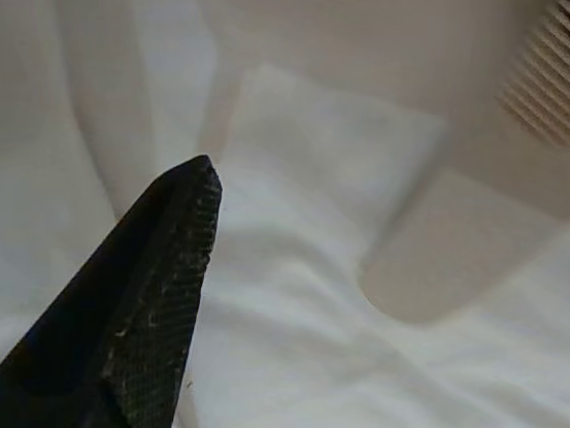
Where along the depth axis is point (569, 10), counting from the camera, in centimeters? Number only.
9.9
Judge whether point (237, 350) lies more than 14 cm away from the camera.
Yes
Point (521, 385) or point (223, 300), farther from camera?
point (223, 300)
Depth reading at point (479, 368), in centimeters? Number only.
17.7
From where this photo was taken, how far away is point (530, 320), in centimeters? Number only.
15.9
